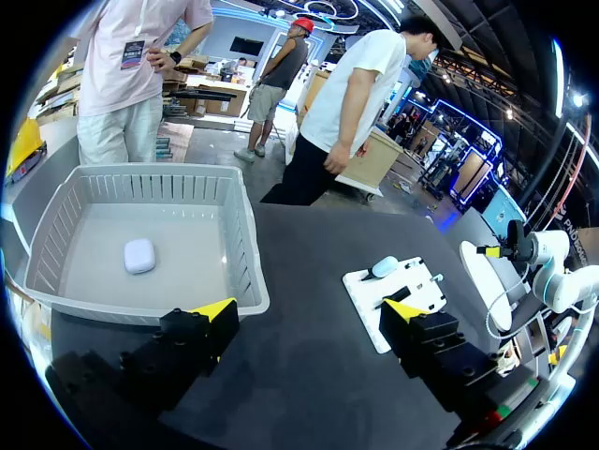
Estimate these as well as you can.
depth to pixel column 344, row 272: 35.0cm
pixel column 140, row 210 ↔ pixel column 377, row 295 distance: 44.9cm
pixel column 355, row 207 depth: 204.8cm
depth of pixel column 377, row 295: 33.1cm
pixel column 177, row 206 depth estimate: 29.2cm
measured depth of pixel column 140, row 210: 24.6cm
more distant of pixel column 363, row 193 / pixel column 464, row 143: pixel column 464, row 143
